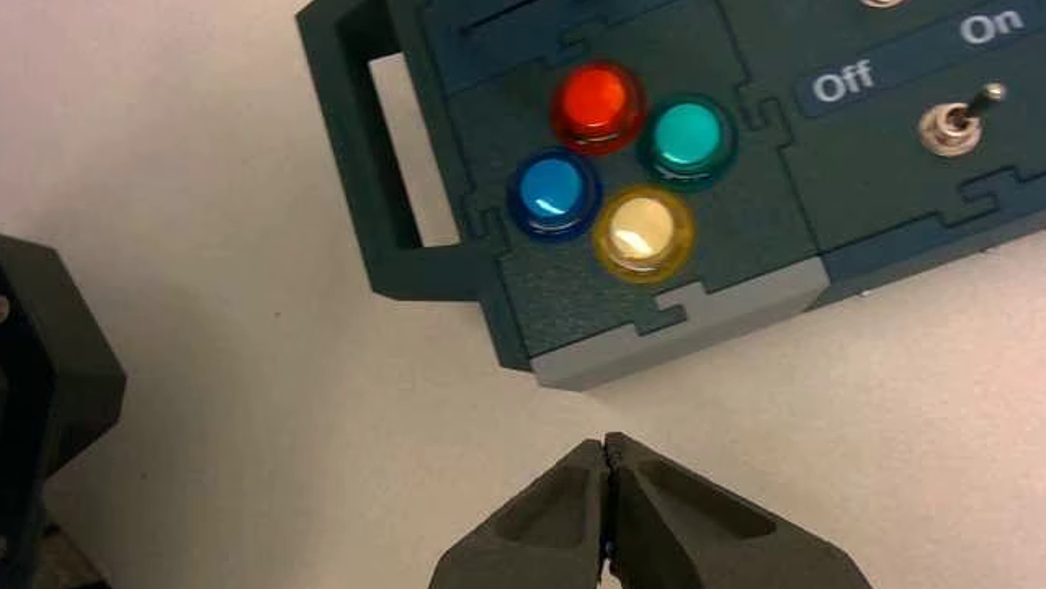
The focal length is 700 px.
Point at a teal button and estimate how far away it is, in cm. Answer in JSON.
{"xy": [692, 125], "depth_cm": 21.8}
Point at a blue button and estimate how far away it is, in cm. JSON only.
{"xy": [556, 192], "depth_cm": 22.5}
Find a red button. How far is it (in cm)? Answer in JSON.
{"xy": [600, 100], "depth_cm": 22.5}
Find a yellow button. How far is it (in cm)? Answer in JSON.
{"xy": [643, 231], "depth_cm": 21.9}
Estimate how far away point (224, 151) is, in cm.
36.4
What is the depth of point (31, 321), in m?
0.248
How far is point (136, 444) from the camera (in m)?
0.359
